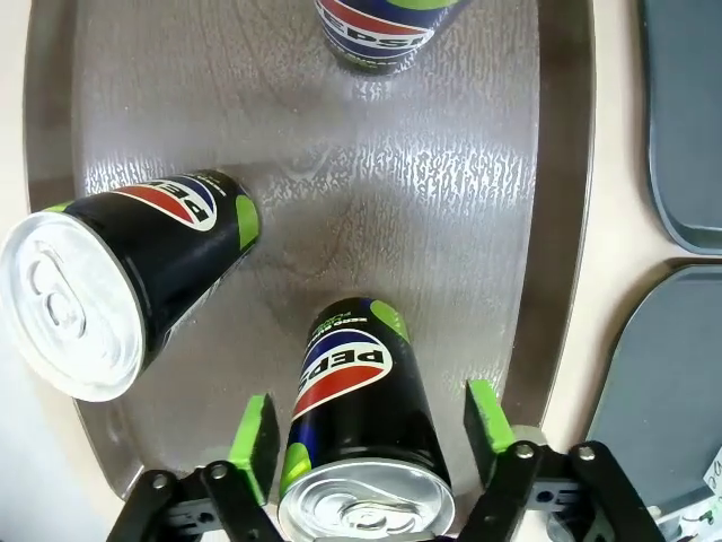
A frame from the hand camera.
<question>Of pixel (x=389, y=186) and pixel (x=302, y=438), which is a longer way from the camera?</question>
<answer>Comparing how far pixel (x=389, y=186) and pixel (x=302, y=438) are from the camera, the farther is pixel (x=389, y=186).</answer>
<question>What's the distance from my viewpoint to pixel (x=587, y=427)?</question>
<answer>From where the picture was taken, pixel (x=587, y=427) is about 248 millimetres away.</answer>
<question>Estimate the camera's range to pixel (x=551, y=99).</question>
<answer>The camera sees pixel (x=551, y=99) at a depth of 171 millimetres.</answer>
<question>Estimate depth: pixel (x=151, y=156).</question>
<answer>The estimated depth of pixel (x=151, y=156) from the camera is 178 millimetres.</answer>
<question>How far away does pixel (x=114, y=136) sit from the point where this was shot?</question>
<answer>Pixel (x=114, y=136) lies at roughly 173 millimetres from the camera.</answer>
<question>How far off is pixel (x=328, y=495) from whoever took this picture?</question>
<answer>The distance from the camera to pixel (x=328, y=495) comes out to 103 millimetres.</answer>
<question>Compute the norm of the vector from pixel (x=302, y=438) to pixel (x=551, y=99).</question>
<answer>The distance of pixel (x=302, y=438) from pixel (x=551, y=99) is about 185 millimetres.</answer>
